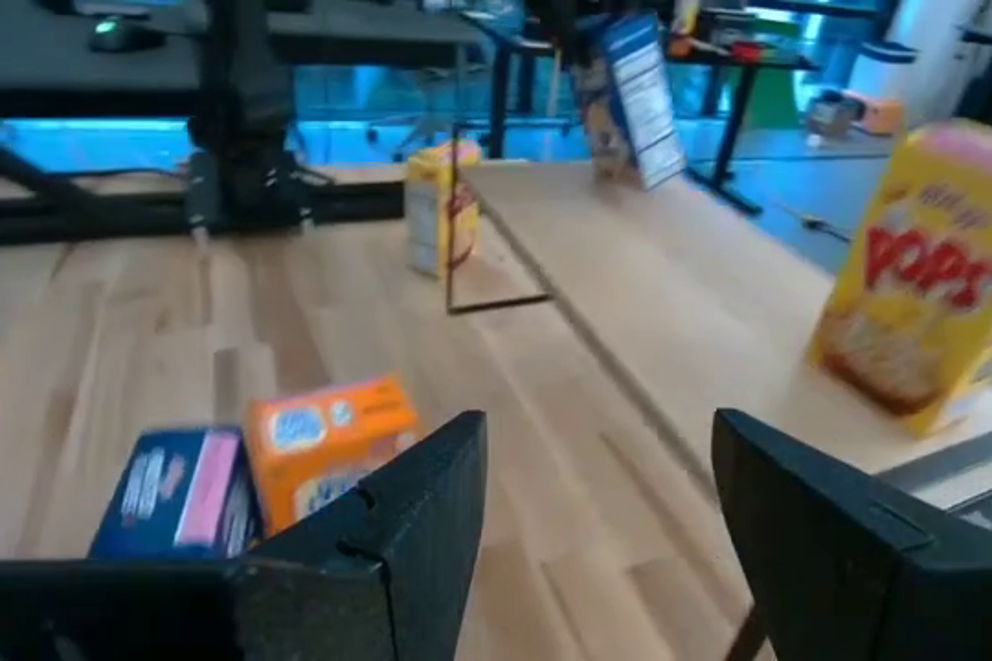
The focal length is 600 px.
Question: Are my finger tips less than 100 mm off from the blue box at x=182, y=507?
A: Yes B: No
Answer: B

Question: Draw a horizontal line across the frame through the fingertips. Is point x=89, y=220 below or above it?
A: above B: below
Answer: A

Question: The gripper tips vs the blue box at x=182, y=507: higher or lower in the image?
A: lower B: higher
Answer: B

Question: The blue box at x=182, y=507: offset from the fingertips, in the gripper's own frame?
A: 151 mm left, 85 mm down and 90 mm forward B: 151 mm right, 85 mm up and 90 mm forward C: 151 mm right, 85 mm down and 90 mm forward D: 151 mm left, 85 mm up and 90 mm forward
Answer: A

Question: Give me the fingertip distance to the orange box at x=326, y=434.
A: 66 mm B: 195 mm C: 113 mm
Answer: B

